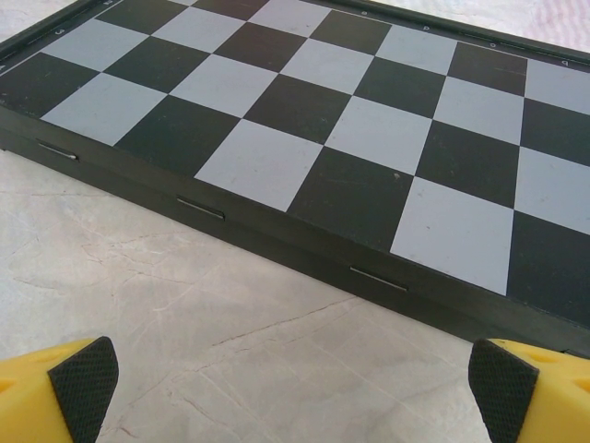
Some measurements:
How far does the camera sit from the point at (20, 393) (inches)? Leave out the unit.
2.6
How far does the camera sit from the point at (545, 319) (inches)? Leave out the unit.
4.6
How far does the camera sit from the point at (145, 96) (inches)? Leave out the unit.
6.7
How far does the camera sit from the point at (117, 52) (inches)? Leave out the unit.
7.5
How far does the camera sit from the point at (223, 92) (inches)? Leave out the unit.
6.9
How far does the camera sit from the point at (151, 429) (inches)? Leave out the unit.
5.0
